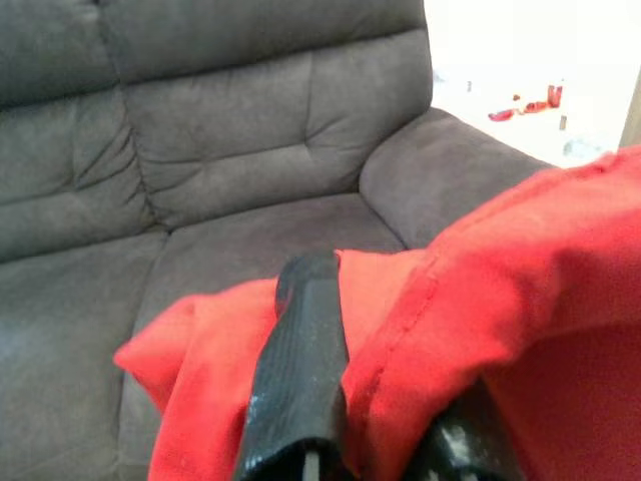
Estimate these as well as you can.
Along the optical axis, what's the offset from the red cloth at <421, 332> to the spot at <156, 258>?
1: 52.5 centimeters
2: 77.6 centimeters
2
Find out if the spot at <105, 417> is farther than 37 centimeters from the camera
1: Yes
2: No
1
camera to the spot at <416, 112> distance pls
1: 98.3 centimeters
2: 49.5 centimeters
1
What depth would a depth sensor at the camera report for the spot at <84, 307>?
1: 68.7 centimeters
2: 38.8 centimeters
1
